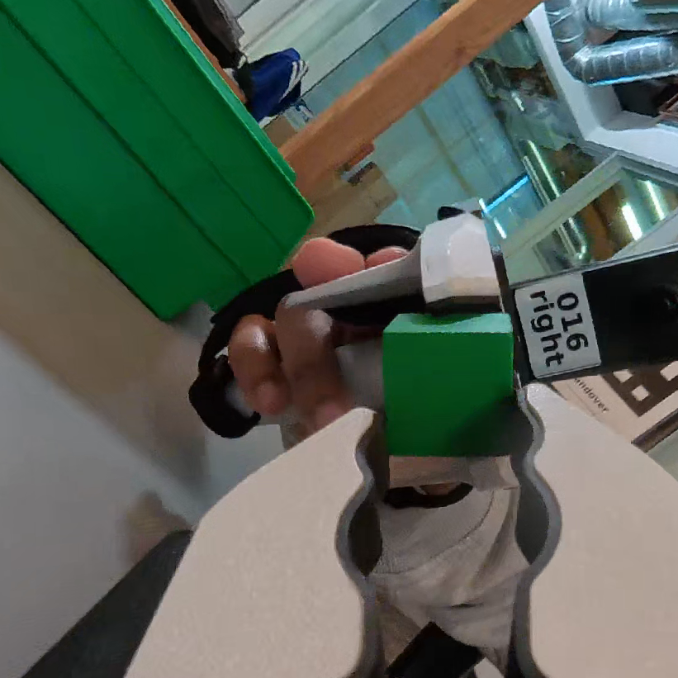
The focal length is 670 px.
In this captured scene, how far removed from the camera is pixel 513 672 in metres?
0.069

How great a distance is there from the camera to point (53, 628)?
0.540ft

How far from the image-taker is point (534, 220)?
4.266 meters

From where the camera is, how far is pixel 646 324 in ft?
0.826
